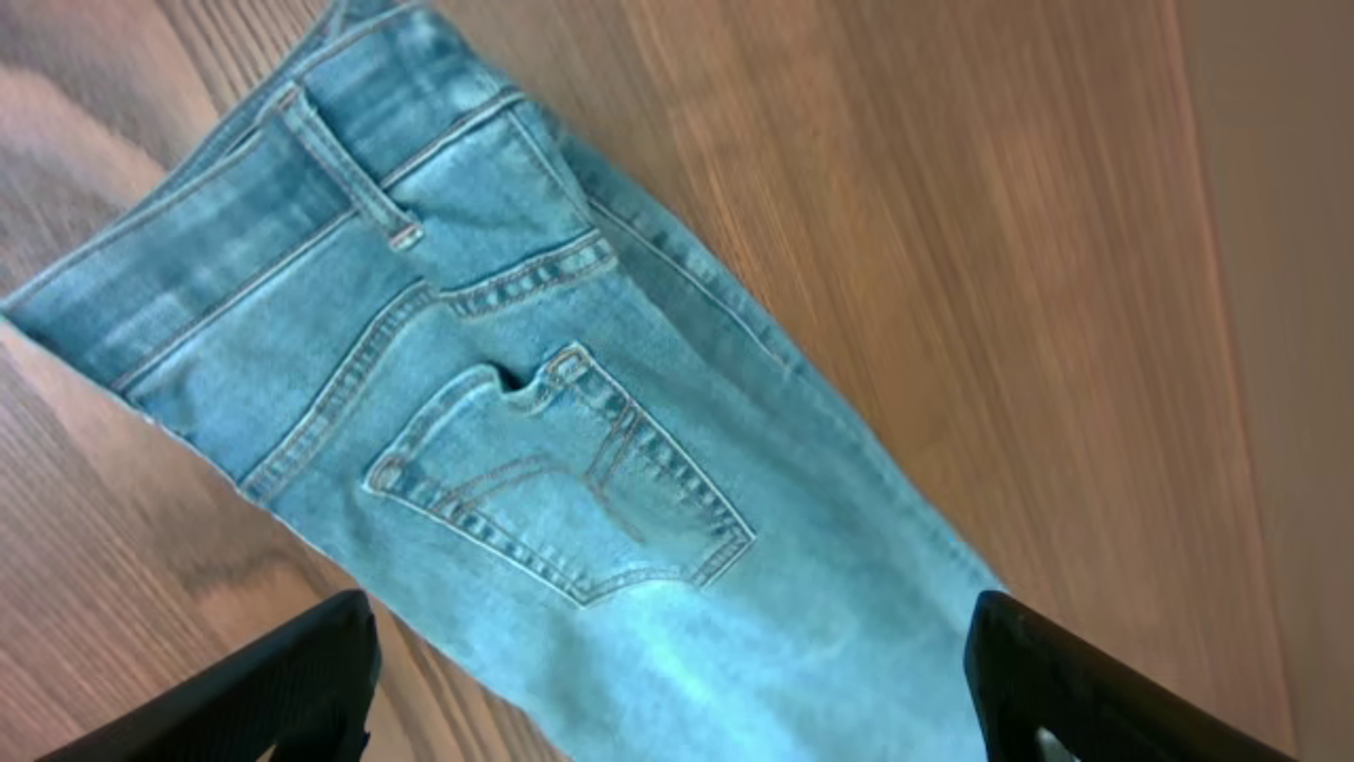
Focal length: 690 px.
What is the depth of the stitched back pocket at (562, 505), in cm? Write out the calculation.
Real span: about 12.9 cm
Endpoints: (444, 387), (640, 583)
Span in pixels = sqrt((640 - 444)^2 + (583 - 387)^2) = 277 px
Distance from the camera = focal length * real span / span in pixels = 690 * 12.9 / 277 = 32.1 cm
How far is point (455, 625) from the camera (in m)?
0.302
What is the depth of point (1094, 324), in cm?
45.8
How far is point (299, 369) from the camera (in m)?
0.259
